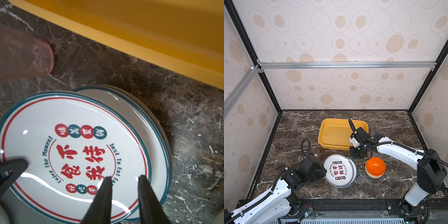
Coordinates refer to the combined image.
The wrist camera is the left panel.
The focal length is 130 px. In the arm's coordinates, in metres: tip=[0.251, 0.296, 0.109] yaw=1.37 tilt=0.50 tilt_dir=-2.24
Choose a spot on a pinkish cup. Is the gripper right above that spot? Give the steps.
Pinkish cup: at (12, 56)
Going straight down, the gripper lands at: (143, 150)
Offset right in the picture ≈ -0.179 m
Offset up in the picture ≈ 0.098 m
Picture right, in the arm's axes = (cos(yaw), sin(yaw)) = (cos(1.37), sin(1.37)) = (0.199, 0.980)
Picture up, in the arm's axes = (-sin(yaw), cos(yaw)) = (-0.980, 0.199)
Move = offset right × picture right + offset up × picture up = -0.179 × (0.199, 0.980) + 0.098 × (-0.980, 0.199) = (-0.132, -0.156) m
Target = tip + move = (0.251, 0.296) + (-0.132, -0.156) = (0.119, 0.140) m
Length of the move = √((-0.132)² + (-0.156)²) = 0.204 m
Lined up (within 0.02 m)? 0.204 ≥ 0.02, so no
